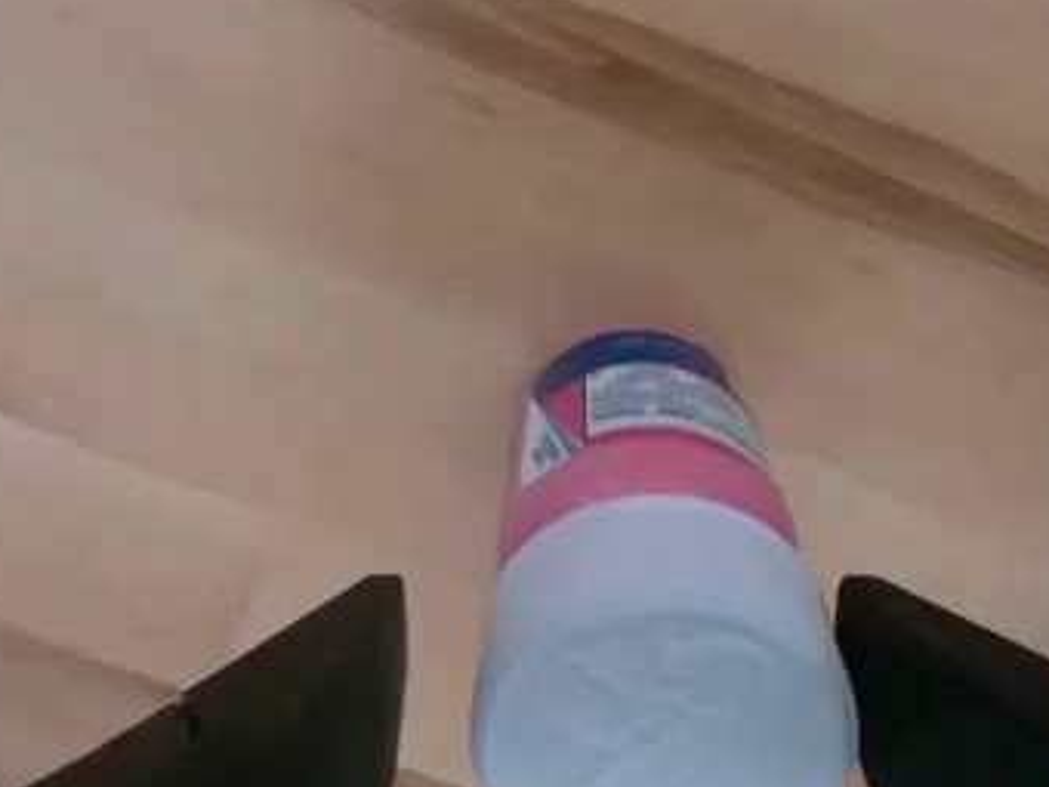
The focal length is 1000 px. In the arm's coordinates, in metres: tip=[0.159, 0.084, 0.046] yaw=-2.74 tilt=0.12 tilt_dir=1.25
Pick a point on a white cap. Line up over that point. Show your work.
White cap: pixel (661, 689)
Going straight down, the gripper lands at: (633, 612)
Offset right in the image ≈ 0.002 m
Offset up in the image ≈ 0.003 m
Image right, in the arm's axes = (cos(yaw), sin(yaw)) = (cos(-2.74), sin(-2.74)) = (-0.920, -0.391)
Image up, in the arm's axes = (-sin(yaw), cos(yaw)) = (0.391, -0.920)
Move = offset right · image right + offset up · image up = 0.002 · (-0.920, -0.391) + 0.003 · (0.391, -0.920) = (-0.001, -0.004) m
Target = tip + move = (0.159, 0.084) + (-0.001, -0.004) = (0.158, 0.080) m
Length of the move = √((-0.001)² + (-0.004)²) = 0.004 m
Already lined up (within 0.02 m)? 0.004 < 0.02, so yes
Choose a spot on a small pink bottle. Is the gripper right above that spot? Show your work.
Small pink bottle: pixel (643, 609)
Going straight down, the gripper lands at: (633, 612)
Offset right in the image ≈ 0.000 m
Offset up in the image ≈ 0.011 m
Image right, in the arm's axes = (cos(yaw), sin(yaw)) = (cos(-2.74), sin(-2.74)) = (-0.920, -0.391)
Image up, in the arm's axes = (-sin(yaw), cos(yaw)) = (0.391, -0.920)
Move = offset right · image right + offset up · image up = 0.000 · (-0.920, -0.391) + 0.011 · (0.391, -0.920) = (0.004, -0.010) m
Target = tip + move = (0.159, 0.084) + (0.004, -0.010) = (0.163, 0.074) m
Length of the move = √(0.004² + (-0.010)²) = 0.011 m
Lined up (within 0.02 m)? 0.011 < 0.02, so yes
